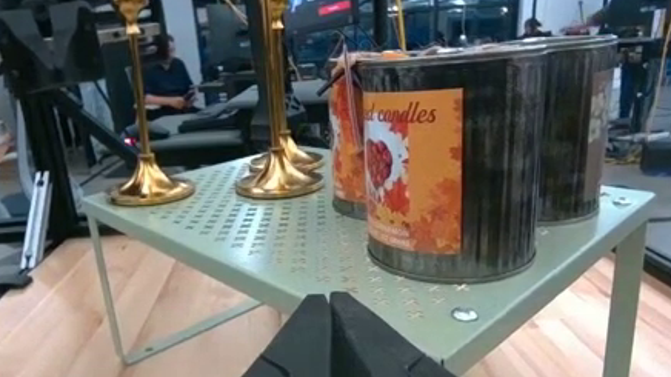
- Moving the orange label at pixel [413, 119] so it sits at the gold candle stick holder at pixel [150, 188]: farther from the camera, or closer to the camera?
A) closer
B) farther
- B
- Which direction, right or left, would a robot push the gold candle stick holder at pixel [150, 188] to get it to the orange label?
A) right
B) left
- A
